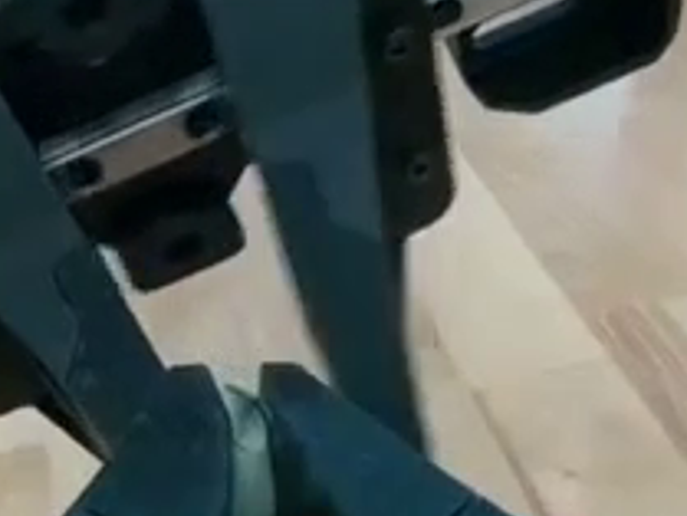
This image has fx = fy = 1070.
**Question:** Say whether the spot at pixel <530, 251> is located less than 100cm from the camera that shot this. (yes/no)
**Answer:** Yes

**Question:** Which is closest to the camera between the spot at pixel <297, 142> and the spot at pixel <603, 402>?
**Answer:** The spot at pixel <297, 142>

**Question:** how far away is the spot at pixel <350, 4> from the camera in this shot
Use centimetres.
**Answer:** 14.3cm

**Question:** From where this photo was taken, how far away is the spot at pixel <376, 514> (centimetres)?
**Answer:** 7.6cm

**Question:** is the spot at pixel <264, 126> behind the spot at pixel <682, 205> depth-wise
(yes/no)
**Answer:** No

